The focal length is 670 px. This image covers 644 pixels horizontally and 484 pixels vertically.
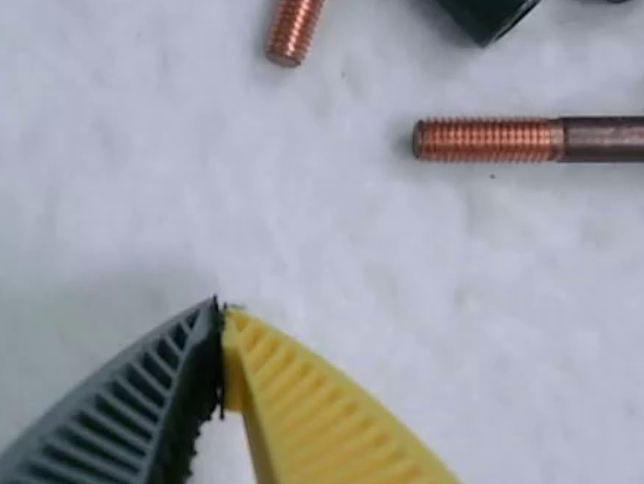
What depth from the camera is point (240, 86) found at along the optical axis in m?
0.14

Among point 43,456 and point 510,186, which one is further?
point 510,186

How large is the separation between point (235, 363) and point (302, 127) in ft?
0.17

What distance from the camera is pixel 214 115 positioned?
138 mm

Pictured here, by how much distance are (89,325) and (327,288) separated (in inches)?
1.95

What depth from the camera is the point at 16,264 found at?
13.3 cm

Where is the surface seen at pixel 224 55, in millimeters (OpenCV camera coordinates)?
(-21, -40, 139)

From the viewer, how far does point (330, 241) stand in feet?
0.46

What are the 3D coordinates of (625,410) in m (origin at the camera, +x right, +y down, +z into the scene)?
(0.061, 0.034, 0.144)

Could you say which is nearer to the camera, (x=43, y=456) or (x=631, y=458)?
(x=43, y=456)

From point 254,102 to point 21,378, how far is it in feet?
0.24

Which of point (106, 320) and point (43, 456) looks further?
point (106, 320)

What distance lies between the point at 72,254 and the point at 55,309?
0.46 inches

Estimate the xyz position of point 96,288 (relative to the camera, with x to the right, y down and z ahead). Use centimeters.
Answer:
(-4.6, 1.0, 13.4)

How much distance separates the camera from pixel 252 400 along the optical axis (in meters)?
0.10

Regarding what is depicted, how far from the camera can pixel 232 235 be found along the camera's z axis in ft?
0.45

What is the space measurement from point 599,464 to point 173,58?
0.393ft

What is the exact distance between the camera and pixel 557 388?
0.467 feet

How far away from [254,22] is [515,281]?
0.251 feet

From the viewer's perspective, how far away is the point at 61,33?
13.6cm

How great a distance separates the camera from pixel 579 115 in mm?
145
